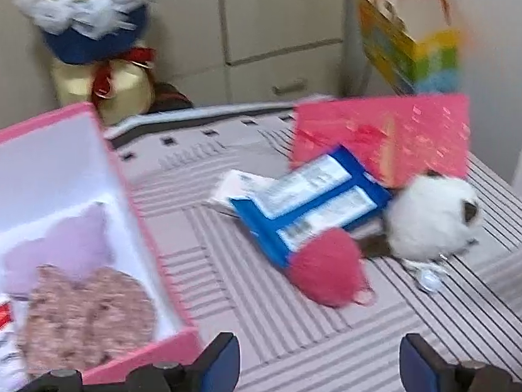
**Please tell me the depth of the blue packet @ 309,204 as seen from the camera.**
approx. 16.1 inches

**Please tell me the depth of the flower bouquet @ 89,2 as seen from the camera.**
approx. 24.1 inches

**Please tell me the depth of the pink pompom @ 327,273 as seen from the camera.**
approx. 14.1 inches

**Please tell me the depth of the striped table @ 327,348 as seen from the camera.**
approx. 13.4 inches

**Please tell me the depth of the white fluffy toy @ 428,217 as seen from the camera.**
approx. 14.6 inches

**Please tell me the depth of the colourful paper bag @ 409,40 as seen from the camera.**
approx. 31.0 inches

